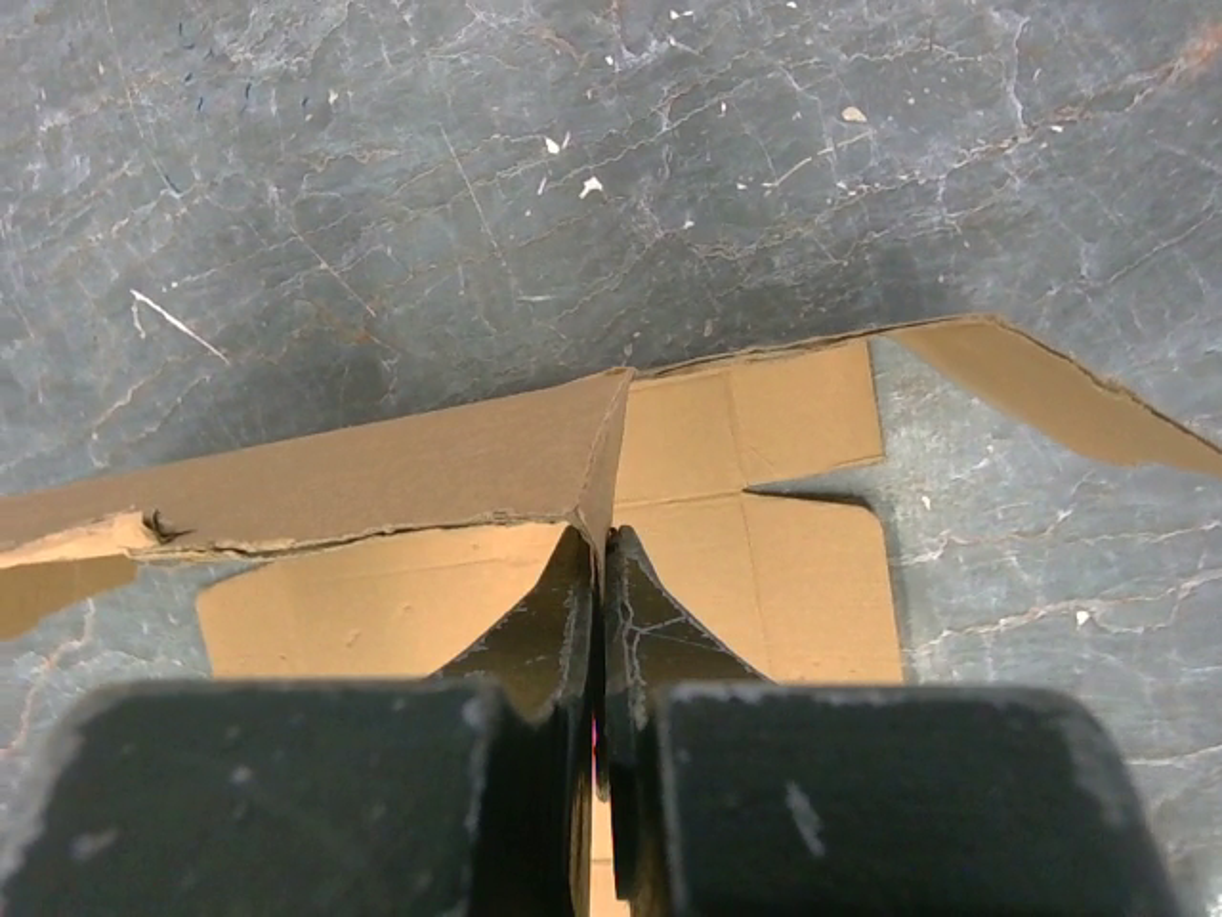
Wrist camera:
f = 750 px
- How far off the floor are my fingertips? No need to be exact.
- 19 cm
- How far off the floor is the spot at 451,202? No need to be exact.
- 0 cm
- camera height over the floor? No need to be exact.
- 33 cm
